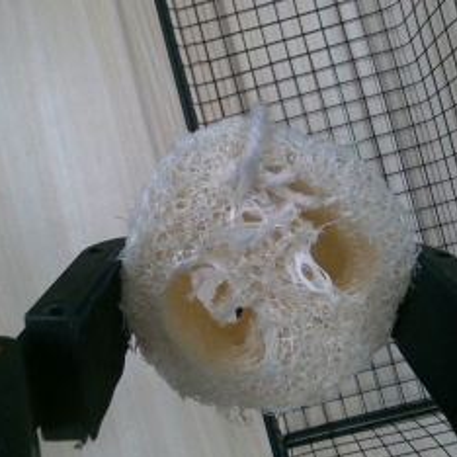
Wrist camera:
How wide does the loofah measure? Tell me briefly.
About 50mm, judging by the image.
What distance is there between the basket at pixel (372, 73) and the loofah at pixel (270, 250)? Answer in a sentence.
It comes to 248mm.
